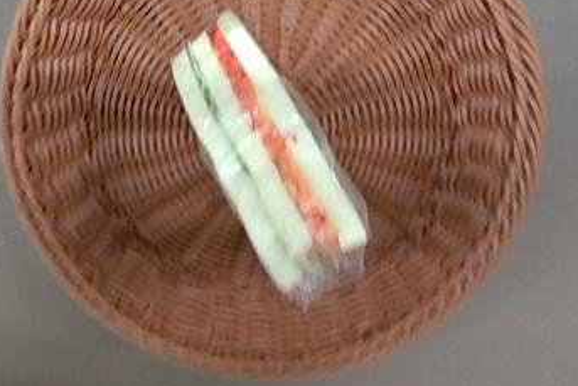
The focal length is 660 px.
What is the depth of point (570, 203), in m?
0.421
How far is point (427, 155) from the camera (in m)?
0.394
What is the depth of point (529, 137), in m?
0.346
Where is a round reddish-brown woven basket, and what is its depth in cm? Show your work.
Location: (379, 2)
Opposite edges: (0, 109), (543, 109)
Size in the image = 543 - 0 = 543 px
True size ~ 28.6 cm
Distance from the camera = focal length * true size / size in the image = 660 * 28.6 / 543 = 34.8 cm
